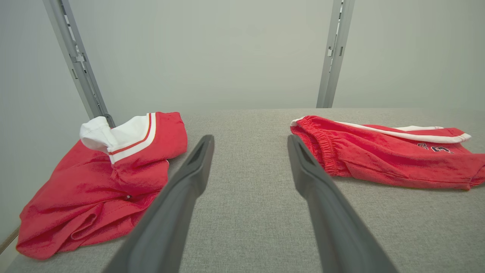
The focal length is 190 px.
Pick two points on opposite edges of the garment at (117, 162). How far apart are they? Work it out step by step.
Actual span ≈ 23.3 cm
Endpoints: (55, 252), (153, 113)
Apparent span = √((153 - 55)² + (252 - 113)²) = 170 px
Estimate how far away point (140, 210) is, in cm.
22.5
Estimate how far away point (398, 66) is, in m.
0.73
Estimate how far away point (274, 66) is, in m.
0.75
